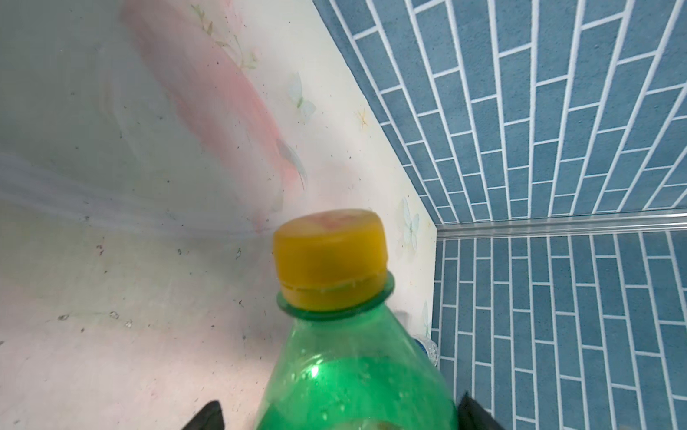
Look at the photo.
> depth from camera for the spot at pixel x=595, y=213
Its depth is about 26.7 inches.
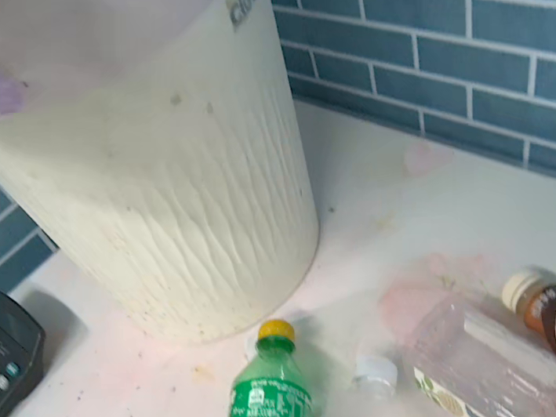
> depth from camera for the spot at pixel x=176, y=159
Its depth is about 14.3 inches.
